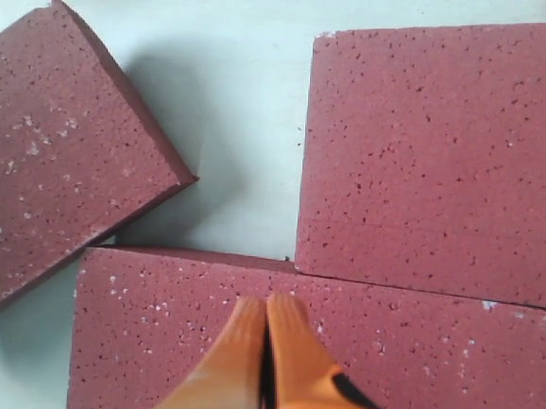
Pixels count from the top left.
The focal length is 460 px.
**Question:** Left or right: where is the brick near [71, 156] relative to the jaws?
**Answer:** Confirmed: left.

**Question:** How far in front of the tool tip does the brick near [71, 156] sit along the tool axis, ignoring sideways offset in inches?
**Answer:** About 5.2 inches along the axis.

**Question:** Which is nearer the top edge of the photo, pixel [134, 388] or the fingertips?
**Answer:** The fingertips are closer to the top edge than pixel [134, 388].

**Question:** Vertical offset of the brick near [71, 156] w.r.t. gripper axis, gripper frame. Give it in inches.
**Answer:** A correction of 0.5 inches up.

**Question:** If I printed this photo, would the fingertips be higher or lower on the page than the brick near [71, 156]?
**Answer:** In the photo, the fingertips appear lower than the brick near [71, 156].

